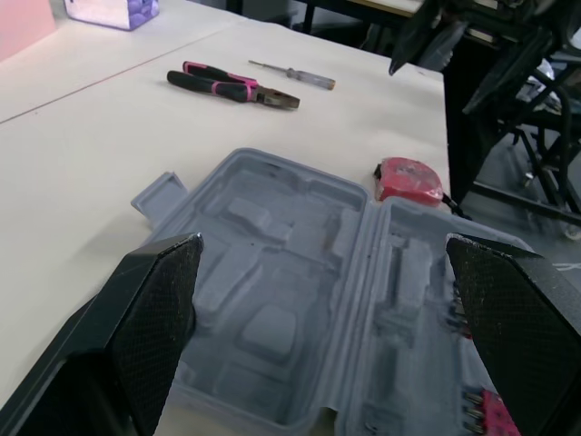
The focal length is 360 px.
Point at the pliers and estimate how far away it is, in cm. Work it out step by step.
Position in the image: (201, 77)
Edges: (170, 71), (298, 102)
Apparent size = sqrt((298 - 170)**2 + (102 - 71)**2) = 132 px
Actual size ~ 15.4 cm
Depth = focal length * actual size / apparent size = 360 * 15.4 / 132 = 42.0 cm
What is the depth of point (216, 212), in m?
0.25
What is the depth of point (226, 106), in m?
0.41
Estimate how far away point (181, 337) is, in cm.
8.4
